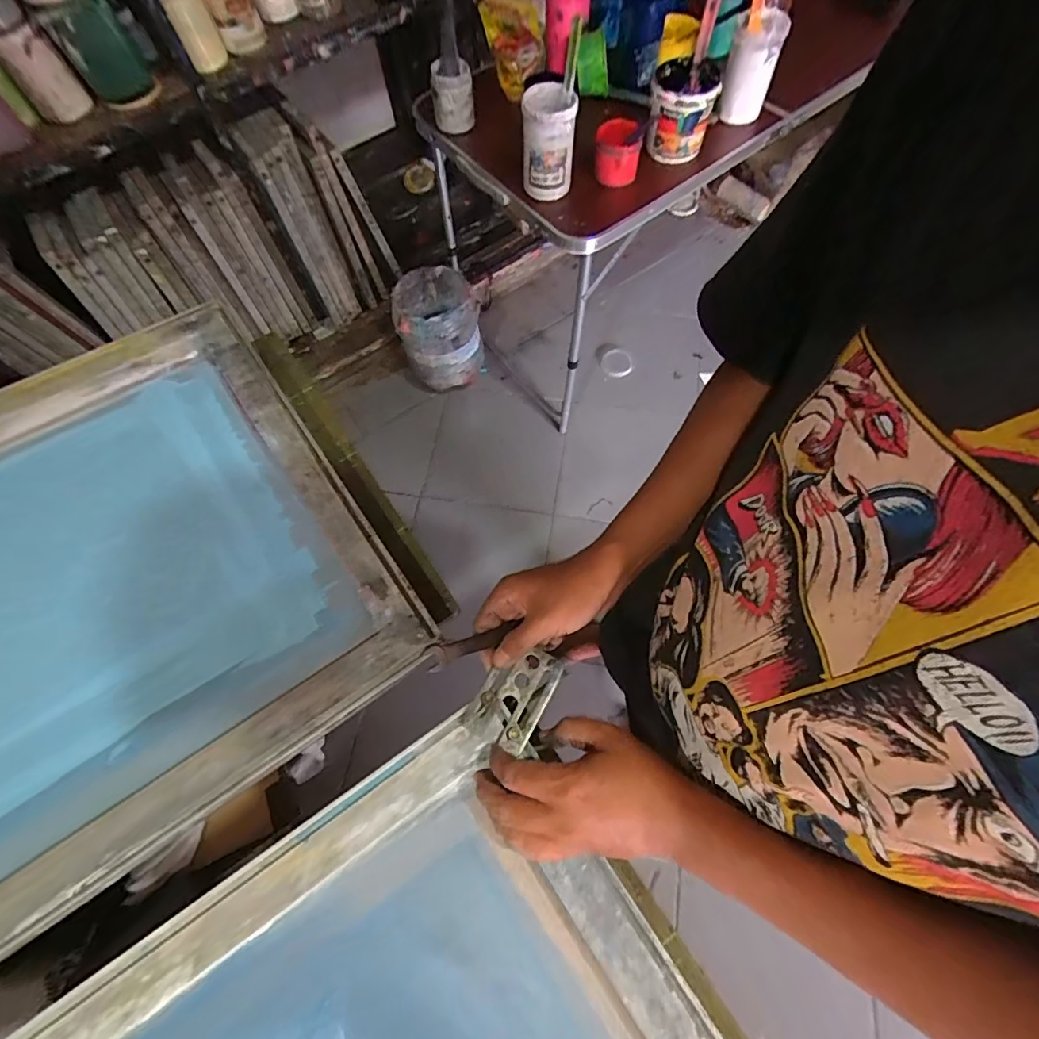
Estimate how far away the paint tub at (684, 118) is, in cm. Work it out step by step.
Endpoints: (688, 58), (678, 165)
Real size ≈ 20.5 cm
Size in the image = √((688 - 678)² + (165 - 58)²) = 107 px
Focal length ≈ 510 px
Depth = focal length × real size / size in the image = 510 × 20.5 / 107 = 97.7 cm
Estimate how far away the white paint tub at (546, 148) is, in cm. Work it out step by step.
Endpoints: (550, 81), (550, 202)
Real size ≈ 22.4 cm
Size in the image = 202 - 81 = 121 px
Depth = focal length × real size / size in the image = 510 × 22.4 / 121 = 94.4 cm
